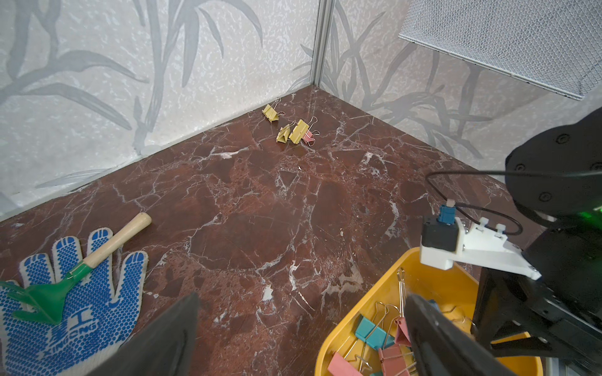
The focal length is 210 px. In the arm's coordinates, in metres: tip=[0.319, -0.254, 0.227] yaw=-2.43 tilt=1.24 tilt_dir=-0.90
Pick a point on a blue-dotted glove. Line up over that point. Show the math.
Blue-dotted glove: pixel (95, 324)
Where the gripper would land: (281, 367)
Offset right in the picture: about -0.224 m
Offset up in the picture: about 0.035 m
Picture right, in the arm's axes = (cos(yaw), sin(yaw)) = (cos(-2.43), sin(-2.43)) = (-0.757, -0.653)
Picture up, in the arm's axes = (-sin(yaw), cos(yaw)) = (0.653, -0.757)
Move = offset right * picture right + offset up * picture up = -0.224 * (-0.757, -0.653) + 0.035 * (0.653, -0.757) = (0.192, 0.120) m
Target = tip + move = (0.319, -0.254) + (0.192, 0.120) = (0.511, -0.134) m
Length of the move = sqrt(0.192^2 + 0.120^2) = 0.226 m
Lined up already (within 0.02 m)? 0.226 >= 0.02, so no
